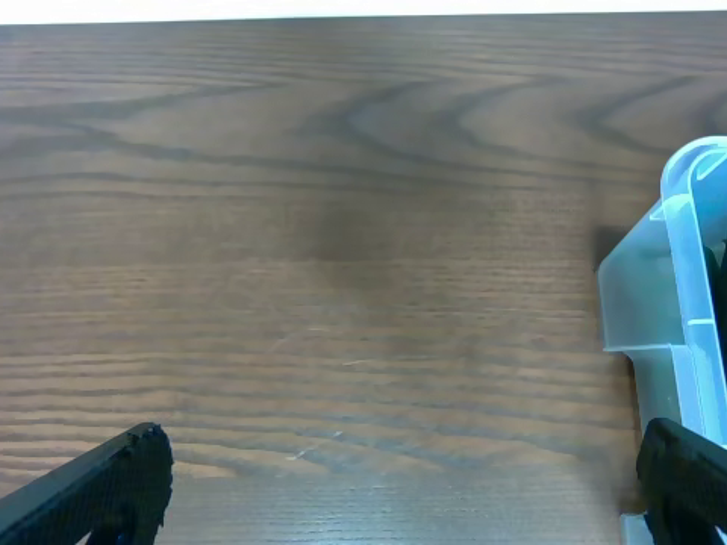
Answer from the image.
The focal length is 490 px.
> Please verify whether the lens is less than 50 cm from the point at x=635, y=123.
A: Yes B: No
A
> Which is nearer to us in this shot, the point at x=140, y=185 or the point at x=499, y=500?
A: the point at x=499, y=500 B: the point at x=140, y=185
A
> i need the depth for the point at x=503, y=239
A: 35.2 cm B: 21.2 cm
A
